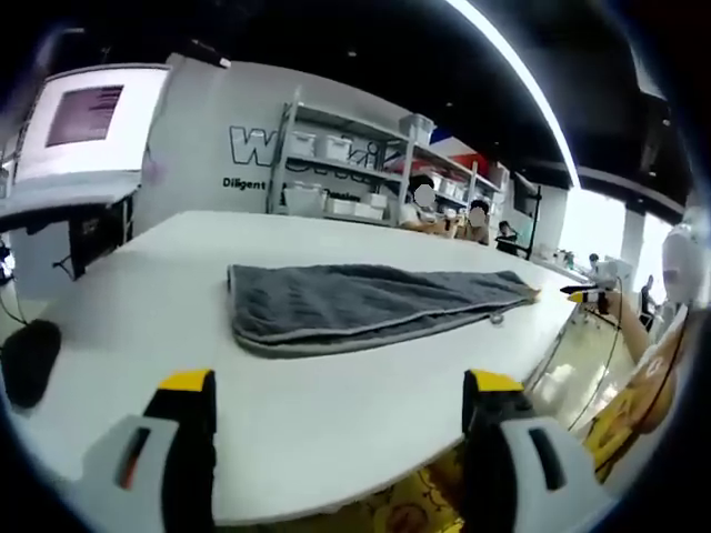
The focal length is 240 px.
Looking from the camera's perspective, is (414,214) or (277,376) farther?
(414,214)

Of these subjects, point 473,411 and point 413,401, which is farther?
point 413,401

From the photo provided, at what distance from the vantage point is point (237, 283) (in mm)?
241

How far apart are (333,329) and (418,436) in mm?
124

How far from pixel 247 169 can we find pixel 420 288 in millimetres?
2684

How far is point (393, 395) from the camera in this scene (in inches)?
6.17

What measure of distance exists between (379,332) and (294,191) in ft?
5.425

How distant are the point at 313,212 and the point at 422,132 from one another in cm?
201.0

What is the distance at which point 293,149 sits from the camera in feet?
6.861

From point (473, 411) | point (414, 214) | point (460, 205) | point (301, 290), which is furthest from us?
point (460, 205)

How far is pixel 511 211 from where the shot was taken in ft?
15.198

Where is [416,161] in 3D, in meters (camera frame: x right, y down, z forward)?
(1.124, -1.738, 3.491)

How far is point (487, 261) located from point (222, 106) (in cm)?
291.6

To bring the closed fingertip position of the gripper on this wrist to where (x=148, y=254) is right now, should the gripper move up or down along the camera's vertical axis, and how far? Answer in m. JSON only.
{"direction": "up", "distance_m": 0.072}

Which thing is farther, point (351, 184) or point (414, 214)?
point (351, 184)

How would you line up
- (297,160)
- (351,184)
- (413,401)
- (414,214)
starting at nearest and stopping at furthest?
1. (413,401)
2. (414,214)
3. (297,160)
4. (351,184)

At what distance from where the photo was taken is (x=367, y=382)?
0.168 metres

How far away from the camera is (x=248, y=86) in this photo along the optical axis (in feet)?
6.428

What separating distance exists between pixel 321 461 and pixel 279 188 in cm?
233.5

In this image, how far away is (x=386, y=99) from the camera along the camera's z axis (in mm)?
2915

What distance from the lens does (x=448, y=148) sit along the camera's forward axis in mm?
3815

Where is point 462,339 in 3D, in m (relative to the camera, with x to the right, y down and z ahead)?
(0.140, 0.090, 0.252)

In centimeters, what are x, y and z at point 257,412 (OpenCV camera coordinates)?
(-5.9, 9.4, 12.0)

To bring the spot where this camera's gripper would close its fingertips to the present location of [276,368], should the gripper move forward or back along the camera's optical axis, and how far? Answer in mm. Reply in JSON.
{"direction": "forward", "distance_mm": 41}

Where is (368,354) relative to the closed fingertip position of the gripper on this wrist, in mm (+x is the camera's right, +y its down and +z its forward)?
(21, 32, 81)

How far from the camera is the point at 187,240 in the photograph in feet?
1.505

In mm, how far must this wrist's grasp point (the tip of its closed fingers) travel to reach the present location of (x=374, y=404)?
58
